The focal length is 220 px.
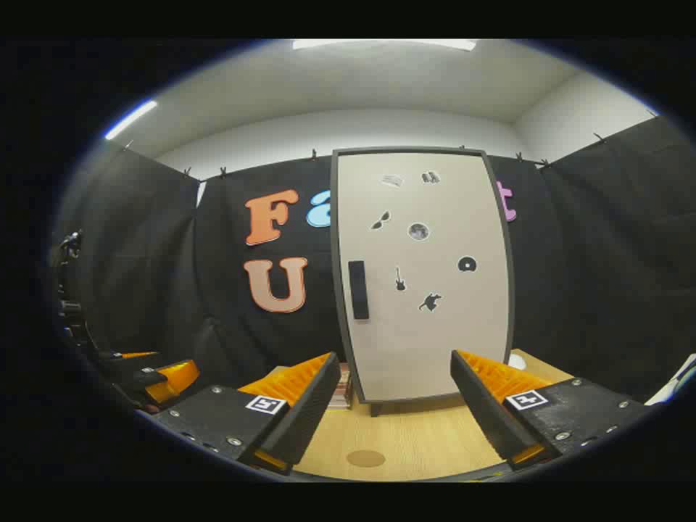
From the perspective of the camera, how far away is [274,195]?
3.358 ft

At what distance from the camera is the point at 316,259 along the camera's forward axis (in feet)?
3.50

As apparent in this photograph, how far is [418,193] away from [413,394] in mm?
554

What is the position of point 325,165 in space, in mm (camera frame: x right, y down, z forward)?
(-147, -582, 1070)

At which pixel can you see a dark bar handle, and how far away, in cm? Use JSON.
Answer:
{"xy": [357, 291], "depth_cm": 45.3}

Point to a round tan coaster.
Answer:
[366, 458]

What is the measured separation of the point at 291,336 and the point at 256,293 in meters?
0.31

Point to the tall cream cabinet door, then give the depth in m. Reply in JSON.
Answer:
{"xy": [424, 291], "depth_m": 0.436}

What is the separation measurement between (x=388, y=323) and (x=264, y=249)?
2.637 ft

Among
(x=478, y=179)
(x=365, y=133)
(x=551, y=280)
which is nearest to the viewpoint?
(x=478, y=179)

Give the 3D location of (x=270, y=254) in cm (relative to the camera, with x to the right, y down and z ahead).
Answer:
(-38.7, -4.4, 103.8)

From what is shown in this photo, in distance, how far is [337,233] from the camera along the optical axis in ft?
1.55

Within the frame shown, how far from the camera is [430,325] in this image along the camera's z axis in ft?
1.42

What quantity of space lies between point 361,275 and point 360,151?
1.136ft

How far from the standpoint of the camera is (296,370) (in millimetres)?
115

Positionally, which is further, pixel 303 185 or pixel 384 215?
pixel 303 185

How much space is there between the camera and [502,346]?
1.271 feet

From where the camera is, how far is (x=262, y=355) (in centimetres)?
106.0

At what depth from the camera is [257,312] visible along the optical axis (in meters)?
1.05

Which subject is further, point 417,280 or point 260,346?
point 260,346
